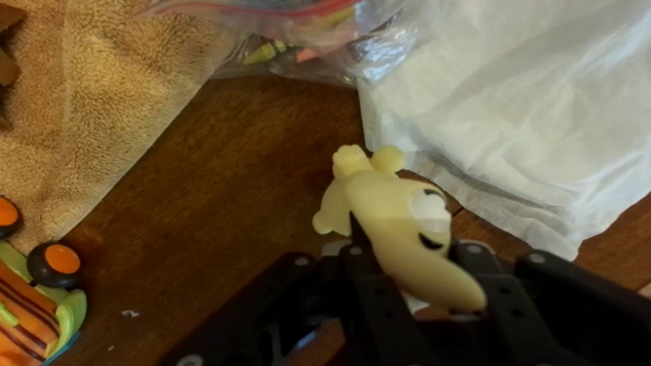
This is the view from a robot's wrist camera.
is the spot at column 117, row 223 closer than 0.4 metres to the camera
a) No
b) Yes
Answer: b
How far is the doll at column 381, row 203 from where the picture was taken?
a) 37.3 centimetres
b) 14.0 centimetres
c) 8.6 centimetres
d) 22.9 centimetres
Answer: b
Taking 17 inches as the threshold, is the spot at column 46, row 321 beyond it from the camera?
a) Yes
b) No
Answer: b
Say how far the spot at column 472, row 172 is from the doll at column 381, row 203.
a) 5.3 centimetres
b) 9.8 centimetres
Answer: b
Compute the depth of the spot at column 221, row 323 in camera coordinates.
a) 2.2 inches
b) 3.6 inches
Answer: b
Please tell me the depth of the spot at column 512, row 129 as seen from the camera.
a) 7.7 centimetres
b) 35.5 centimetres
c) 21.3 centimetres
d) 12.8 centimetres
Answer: c
